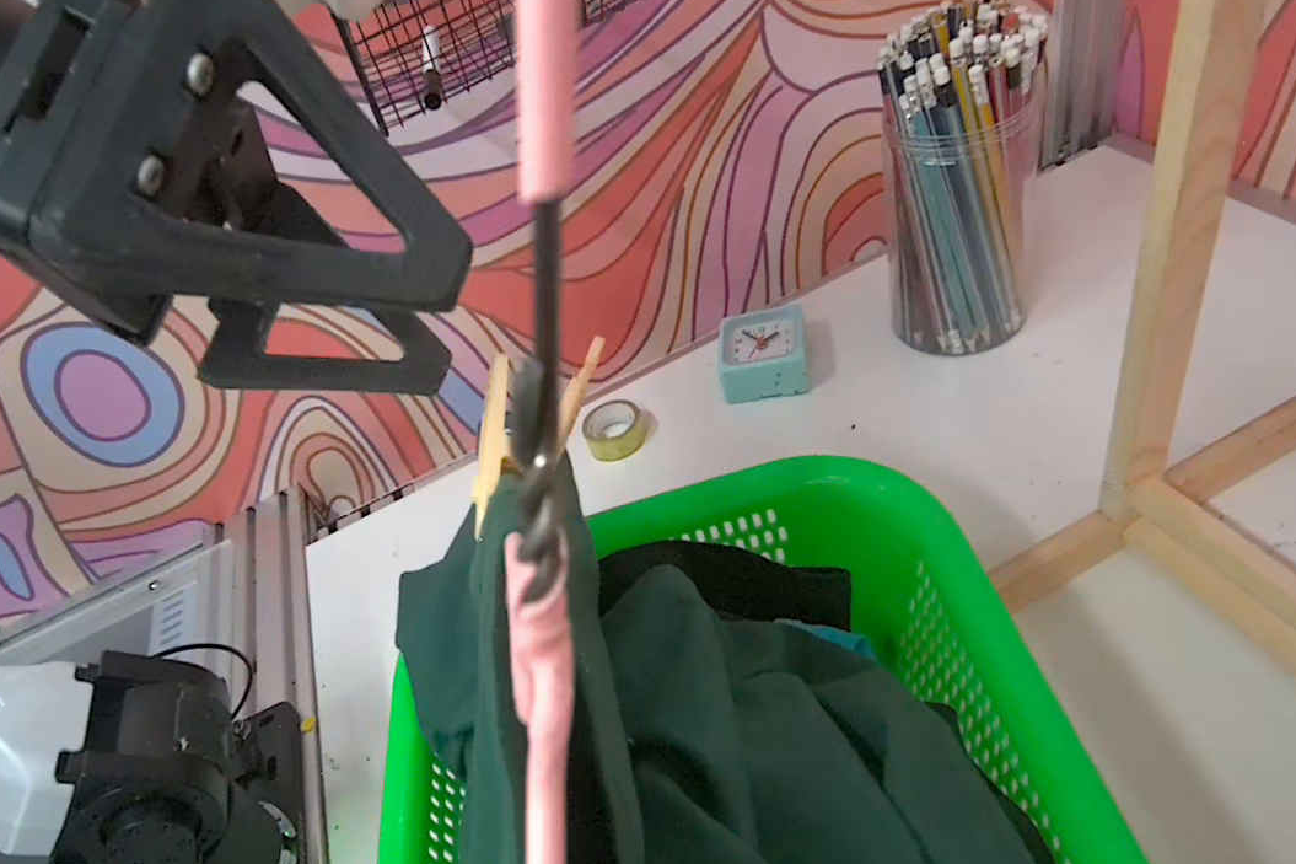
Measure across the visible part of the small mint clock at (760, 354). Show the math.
True span ≈ 6.0 cm
Edges: (718, 361), (805, 347)
Span in the image = √((805 - 718)² + (361 - 347)²) = 88 px
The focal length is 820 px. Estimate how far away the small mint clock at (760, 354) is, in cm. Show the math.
Distance from the camera = focal length × true span / span in the image = 820 × 6.0 / 88 = 55.9 cm
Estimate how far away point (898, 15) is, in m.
0.62
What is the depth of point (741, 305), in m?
0.72
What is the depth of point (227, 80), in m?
0.17
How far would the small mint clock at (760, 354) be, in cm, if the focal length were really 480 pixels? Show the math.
Distance from the camera = focal length × true span / span in the image = 480 × 6.0 / 88 = 32.7 cm
